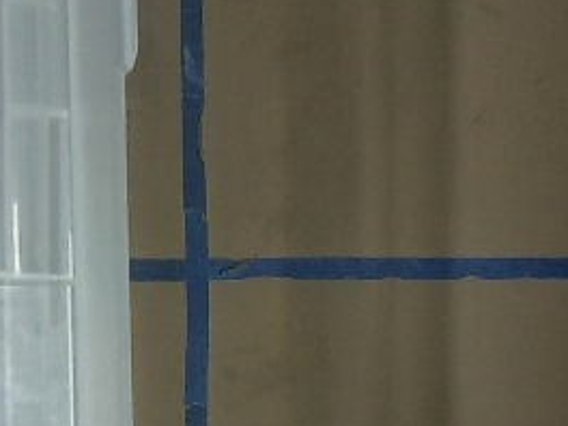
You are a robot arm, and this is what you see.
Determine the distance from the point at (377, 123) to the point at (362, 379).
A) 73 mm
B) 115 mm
B
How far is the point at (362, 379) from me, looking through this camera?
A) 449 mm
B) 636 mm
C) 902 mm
A
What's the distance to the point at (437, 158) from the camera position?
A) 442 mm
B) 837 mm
A
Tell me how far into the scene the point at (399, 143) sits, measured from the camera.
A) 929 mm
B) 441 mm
B
